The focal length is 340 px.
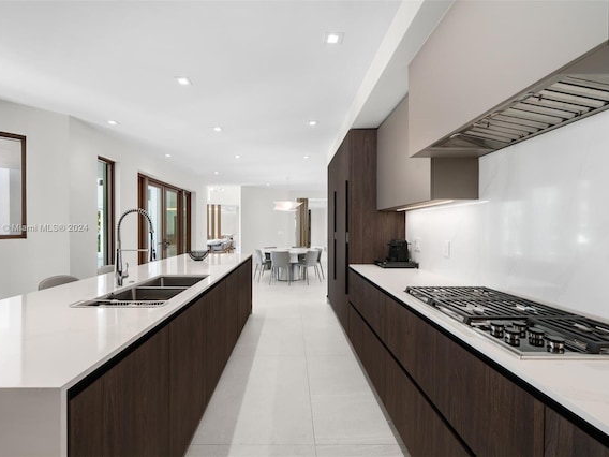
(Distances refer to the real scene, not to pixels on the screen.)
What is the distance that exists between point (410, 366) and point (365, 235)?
211 centimetres

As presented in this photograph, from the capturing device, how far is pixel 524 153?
1862 millimetres

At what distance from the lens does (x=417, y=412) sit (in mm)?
1666

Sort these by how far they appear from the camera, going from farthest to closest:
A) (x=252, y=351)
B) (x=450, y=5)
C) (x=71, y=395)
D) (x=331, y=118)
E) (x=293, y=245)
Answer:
(x=293, y=245) → (x=331, y=118) → (x=252, y=351) → (x=450, y=5) → (x=71, y=395)

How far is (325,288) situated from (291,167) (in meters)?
2.91

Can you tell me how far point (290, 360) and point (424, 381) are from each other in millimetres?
1882

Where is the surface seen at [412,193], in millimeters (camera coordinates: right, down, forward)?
(826, -268, 2620)

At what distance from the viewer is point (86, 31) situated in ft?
7.89

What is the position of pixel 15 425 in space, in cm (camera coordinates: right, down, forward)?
(-72, 49, 81)

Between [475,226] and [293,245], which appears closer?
[475,226]

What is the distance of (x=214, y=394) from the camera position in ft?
8.43

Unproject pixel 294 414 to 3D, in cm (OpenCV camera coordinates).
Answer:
(-7, 128, 232)

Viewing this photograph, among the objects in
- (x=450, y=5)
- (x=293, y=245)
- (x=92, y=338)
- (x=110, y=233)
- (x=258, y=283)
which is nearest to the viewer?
(x=92, y=338)

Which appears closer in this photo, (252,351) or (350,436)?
(350,436)

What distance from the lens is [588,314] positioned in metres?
1.45

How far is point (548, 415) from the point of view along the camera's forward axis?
850 mm

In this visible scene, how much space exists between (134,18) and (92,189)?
324 centimetres

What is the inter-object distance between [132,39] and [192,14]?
2.06 ft

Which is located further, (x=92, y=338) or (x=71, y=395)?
(x=92, y=338)

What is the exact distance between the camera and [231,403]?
243 cm

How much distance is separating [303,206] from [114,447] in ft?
40.9

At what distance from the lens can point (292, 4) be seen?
212cm

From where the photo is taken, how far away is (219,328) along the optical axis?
105 inches
